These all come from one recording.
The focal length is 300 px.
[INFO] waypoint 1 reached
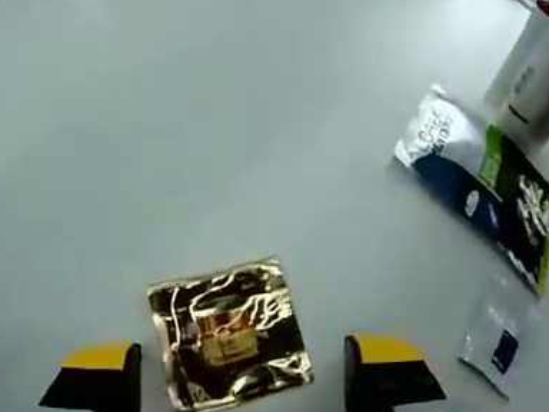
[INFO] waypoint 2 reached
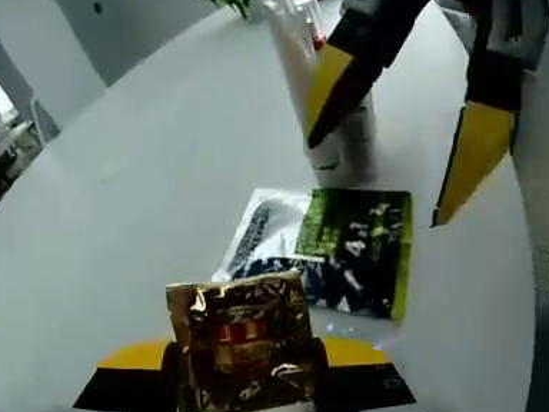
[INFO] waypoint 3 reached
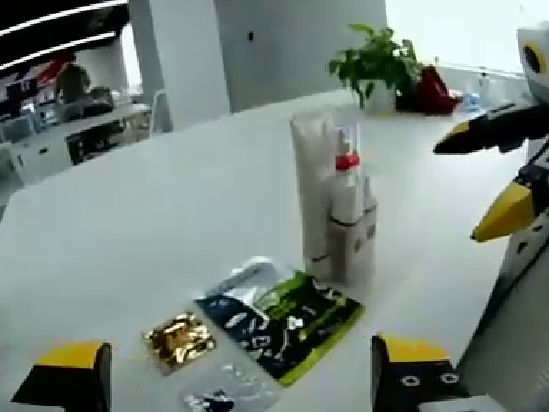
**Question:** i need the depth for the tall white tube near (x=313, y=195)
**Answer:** 29.1 centimeters.

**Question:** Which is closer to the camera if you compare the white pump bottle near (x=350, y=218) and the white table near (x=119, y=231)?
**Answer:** The white pump bottle.

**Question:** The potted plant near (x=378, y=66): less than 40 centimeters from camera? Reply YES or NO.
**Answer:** NO.

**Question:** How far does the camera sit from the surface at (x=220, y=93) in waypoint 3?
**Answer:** 303.7 centimeters.

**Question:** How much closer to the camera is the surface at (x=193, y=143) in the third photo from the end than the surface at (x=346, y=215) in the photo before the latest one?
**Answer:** 9.2 centimeters.

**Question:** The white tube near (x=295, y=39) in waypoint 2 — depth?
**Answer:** 18.3 centimeters.

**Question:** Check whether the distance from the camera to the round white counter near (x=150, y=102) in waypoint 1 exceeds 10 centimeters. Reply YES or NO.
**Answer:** YES.

